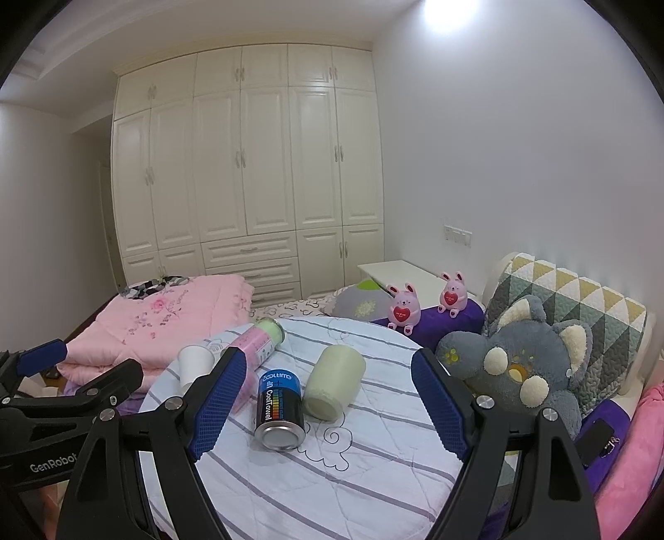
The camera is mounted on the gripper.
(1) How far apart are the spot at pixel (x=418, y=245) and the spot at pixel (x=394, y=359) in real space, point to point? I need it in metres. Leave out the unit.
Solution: 1.45
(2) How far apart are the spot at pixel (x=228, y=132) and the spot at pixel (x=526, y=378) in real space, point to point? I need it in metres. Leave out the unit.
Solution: 2.26
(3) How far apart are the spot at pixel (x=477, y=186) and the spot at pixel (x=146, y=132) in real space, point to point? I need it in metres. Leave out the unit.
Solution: 2.38
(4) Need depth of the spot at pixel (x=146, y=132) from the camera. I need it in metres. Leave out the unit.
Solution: 1.41
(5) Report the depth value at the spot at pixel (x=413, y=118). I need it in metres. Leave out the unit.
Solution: 1.43
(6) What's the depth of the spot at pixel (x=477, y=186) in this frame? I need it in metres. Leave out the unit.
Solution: 1.09
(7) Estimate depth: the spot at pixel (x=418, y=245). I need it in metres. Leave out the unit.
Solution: 1.74
